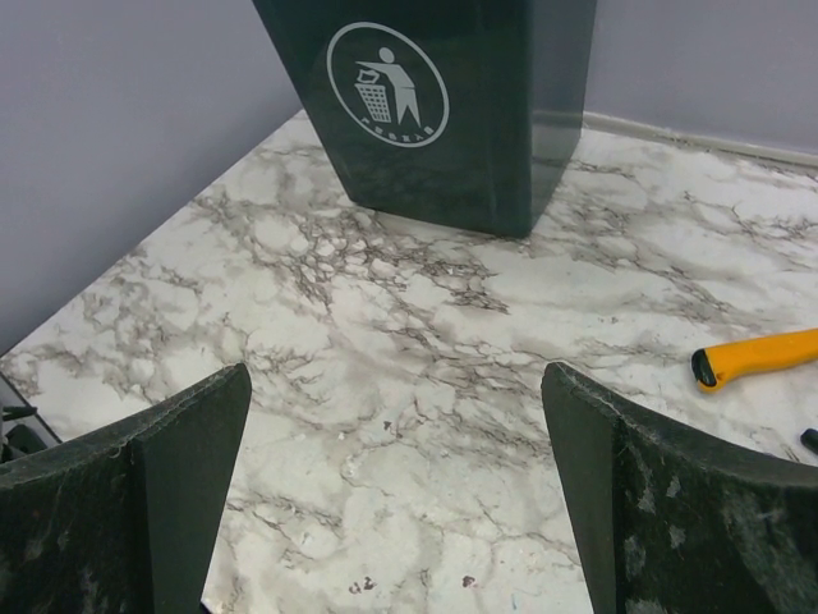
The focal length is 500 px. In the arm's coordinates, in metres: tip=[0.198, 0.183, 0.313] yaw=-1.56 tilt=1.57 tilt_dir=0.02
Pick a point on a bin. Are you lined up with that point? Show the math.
Bin: pixel (444, 105)
Spot straight below the gripper: (488, 588)
Gap right in the image ≈ 0.012 m (measured parallel to the ground, though from here the point appears left of the landing spot)
Gap up in the image ≈ 0.360 m
Image right, in the arm's axes = (cos(yaw), sin(yaw)) = (cos(-1.56), sin(-1.56)) = (0.011, -1.000)
Image up, in the arm's axes = (-sin(yaw), cos(yaw)) = (1.000, 0.011)
Move = gap right × image right + gap up × image up = 0.012 × (0.011, -1.000) + 0.360 × (1.000, 0.011) = (0.360, -0.008) m
Goal = tip + move = (0.198, 0.183) + (0.360, -0.008) = (0.558, 0.175) m
Length of the move = √(0.360² + (-0.008)²) = 0.360 m
Lined up (within 0.02 m)? 0.360 ≥ 0.02, so no
